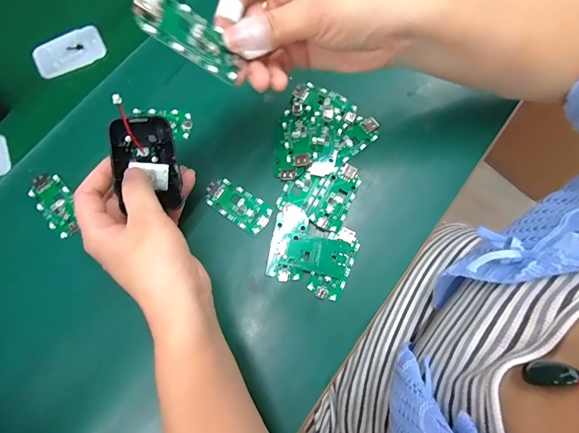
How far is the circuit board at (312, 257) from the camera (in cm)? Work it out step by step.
Opposite edges: (286, 249), (353, 260)
Physical size ≈ 6.0 cm
Size in the image = √((353 − 286)² + (260 − 249)²) = 68 px
Focal length ≈ 350 px
Depth = focal length × physical size / size in the image = 350 × 6.0 / 68 = 30.9 cm
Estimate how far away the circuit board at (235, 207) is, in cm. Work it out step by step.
Opposite edges: (208, 185), (267, 223)
Physical size ≈ 6.5 cm
Size in the image = √((267 − 208)² + (223 − 185)²) = 70 px
Depth = focal length × physical size / size in the image = 350 × 6.5 / 70 = 32.5 cm
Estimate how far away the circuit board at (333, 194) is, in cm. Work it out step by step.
Opposite edges: (348, 163), (319, 228)
Physical size ≈ 6.5 cm
Size in the image = √((348 − 319)² + (228 − 163)²) = 71 px
Depth = focal length × physical size / size in the image = 350 × 6.5 / 71 = 32.0 cm
